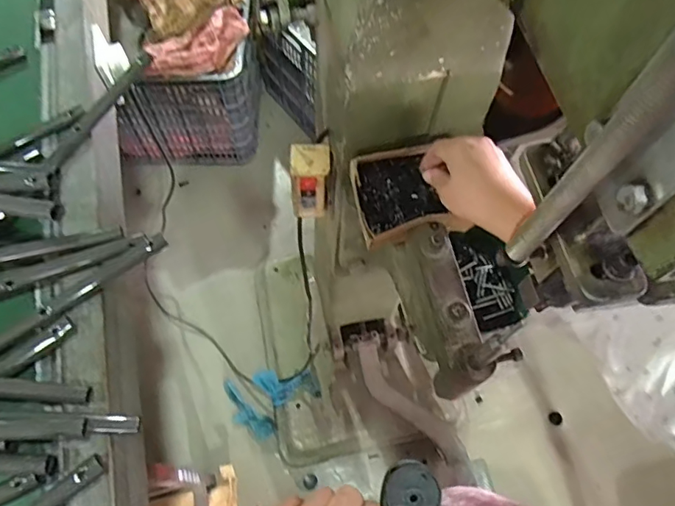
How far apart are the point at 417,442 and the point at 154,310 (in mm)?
807

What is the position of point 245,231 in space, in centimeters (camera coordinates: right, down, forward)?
(-31.8, -7.5, 172.6)

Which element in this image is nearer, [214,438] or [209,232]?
[214,438]

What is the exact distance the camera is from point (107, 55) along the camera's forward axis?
767 millimetres

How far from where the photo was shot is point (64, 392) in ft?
1.681

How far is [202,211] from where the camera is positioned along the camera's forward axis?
5.565 ft

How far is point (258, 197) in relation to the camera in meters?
1.764

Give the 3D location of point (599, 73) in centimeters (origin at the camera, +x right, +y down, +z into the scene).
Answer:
(9.6, -6.6, 18.3)

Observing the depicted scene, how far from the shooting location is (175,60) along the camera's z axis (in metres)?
1.289

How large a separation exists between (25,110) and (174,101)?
757 millimetres

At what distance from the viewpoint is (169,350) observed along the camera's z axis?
1.389 meters

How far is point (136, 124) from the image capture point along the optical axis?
4.969 feet

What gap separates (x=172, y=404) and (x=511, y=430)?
35.52 inches

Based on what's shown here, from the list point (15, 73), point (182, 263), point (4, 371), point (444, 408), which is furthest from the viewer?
point (182, 263)

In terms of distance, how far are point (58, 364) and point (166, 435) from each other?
2.769ft

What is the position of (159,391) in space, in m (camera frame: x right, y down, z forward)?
(-0.475, 0.370, 1.333)

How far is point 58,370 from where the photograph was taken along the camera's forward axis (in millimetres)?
528

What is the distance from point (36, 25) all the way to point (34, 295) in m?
0.445

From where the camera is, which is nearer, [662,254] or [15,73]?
[662,254]

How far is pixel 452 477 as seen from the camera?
3.711ft

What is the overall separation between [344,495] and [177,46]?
1280mm

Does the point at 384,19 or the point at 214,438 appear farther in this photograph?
the point at 214,438

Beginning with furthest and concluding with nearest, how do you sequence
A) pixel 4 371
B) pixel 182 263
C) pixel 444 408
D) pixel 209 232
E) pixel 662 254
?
pixel 209 232, pixel 182 263, pixel 444 408, pixel 4 371, pixel 662 254
